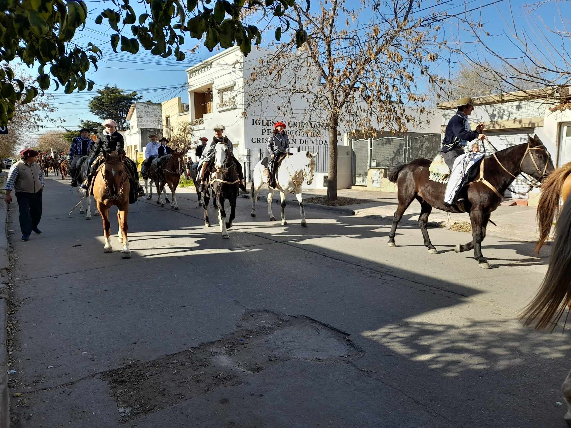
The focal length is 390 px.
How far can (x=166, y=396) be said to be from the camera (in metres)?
2.95

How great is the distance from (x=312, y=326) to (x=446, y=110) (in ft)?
43.8

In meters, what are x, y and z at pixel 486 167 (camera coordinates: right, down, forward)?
(3.34, -0.77, 6.41)

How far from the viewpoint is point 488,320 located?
4270mm

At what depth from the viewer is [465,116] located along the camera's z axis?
6.89m

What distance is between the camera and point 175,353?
11.8 feet

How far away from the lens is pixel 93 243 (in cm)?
830

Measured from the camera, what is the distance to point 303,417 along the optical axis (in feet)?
8.82

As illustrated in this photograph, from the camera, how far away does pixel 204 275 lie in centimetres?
596

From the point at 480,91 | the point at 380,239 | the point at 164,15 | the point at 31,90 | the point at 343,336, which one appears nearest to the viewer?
the point at 164,15

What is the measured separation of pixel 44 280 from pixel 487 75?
832 cm

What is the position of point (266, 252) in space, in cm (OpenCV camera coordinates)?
(-36, 73, 738)

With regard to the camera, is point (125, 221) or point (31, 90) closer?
point (31, 90)

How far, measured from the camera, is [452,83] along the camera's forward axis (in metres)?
7.91

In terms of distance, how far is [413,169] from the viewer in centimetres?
774

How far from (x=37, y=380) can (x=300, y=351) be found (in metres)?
2.23

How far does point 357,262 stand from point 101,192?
4870 millimetres

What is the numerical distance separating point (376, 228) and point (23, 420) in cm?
837

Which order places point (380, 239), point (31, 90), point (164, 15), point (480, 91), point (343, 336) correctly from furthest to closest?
point (380, 239), point (480, 91), point (343, 336), point (31, 90), point (164, 15)

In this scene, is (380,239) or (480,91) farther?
(380,239)

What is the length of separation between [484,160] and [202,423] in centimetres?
594

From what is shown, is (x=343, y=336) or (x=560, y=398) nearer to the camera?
(x=560, y=398)

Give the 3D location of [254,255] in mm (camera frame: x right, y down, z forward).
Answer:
(-576, 767, 7160)
